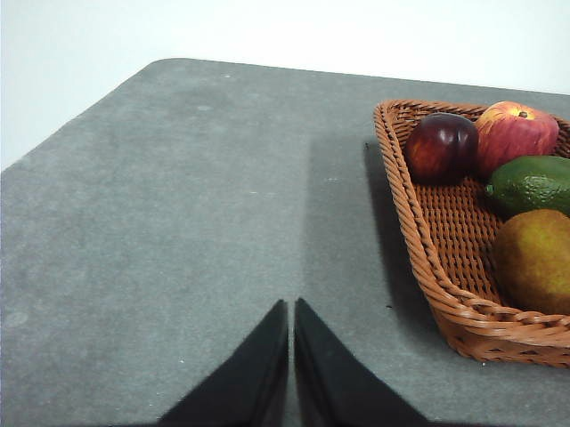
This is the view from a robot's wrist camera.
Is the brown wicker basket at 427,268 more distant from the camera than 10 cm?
Yes
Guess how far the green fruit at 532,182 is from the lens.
31.3 cm
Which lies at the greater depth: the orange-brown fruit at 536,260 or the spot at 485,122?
The spot at 485,122
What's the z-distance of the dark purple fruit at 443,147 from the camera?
35.1 cm
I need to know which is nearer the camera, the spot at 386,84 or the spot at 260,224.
The spot at 260,224
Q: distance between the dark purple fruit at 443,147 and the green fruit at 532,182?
7.4 cm
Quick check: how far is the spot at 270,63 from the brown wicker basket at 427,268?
57.1 cm
